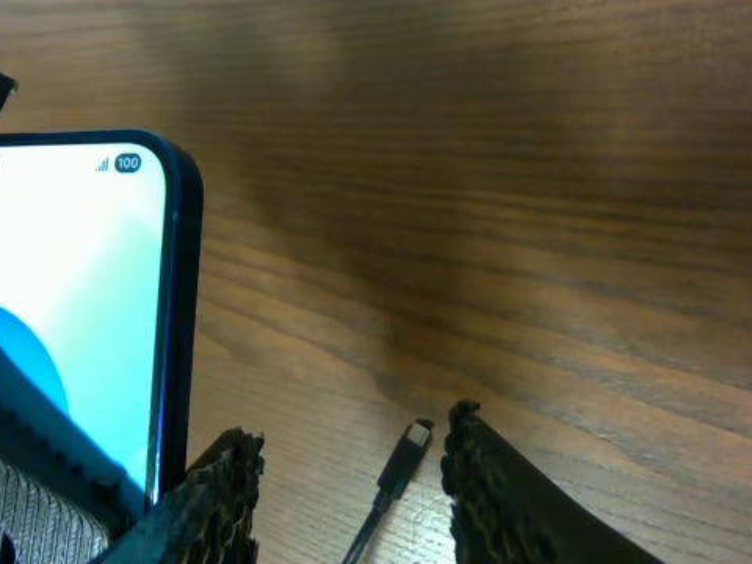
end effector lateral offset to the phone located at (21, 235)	Left: 5 centimeters.
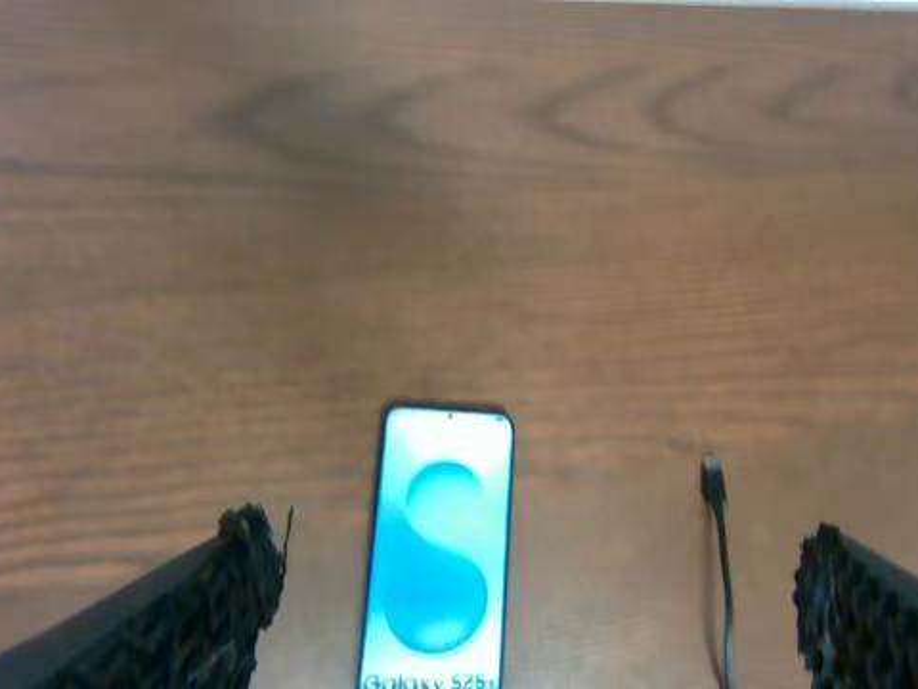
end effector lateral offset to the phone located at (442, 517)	Left: 5 centimeters.
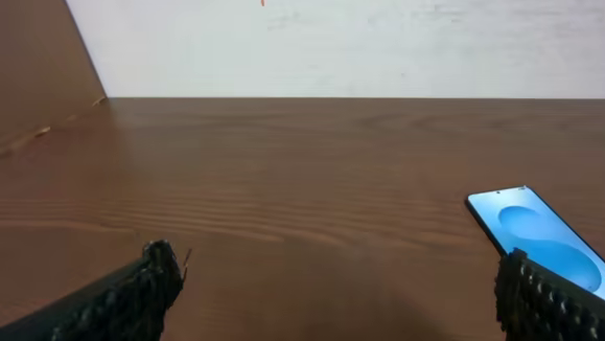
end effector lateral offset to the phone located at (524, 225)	Right: 17 centimeters.
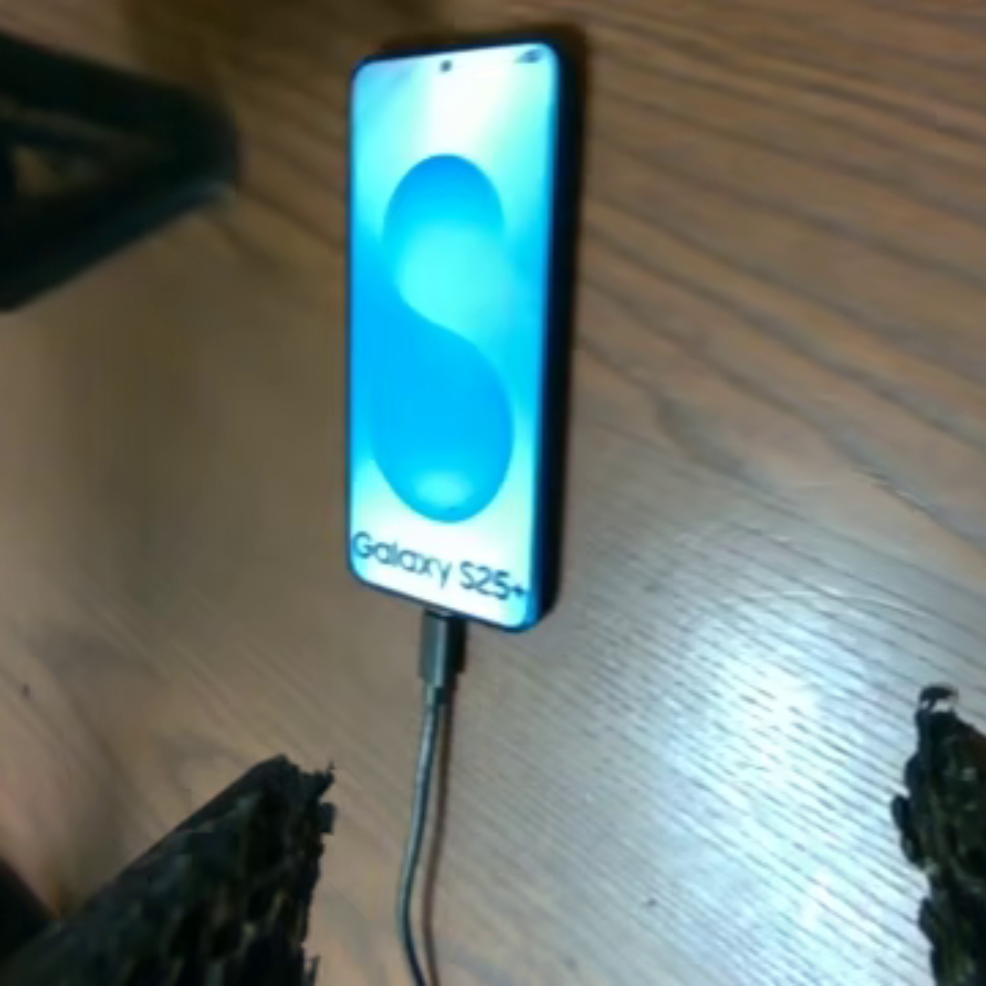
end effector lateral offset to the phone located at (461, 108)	Left: 3 centimeters.
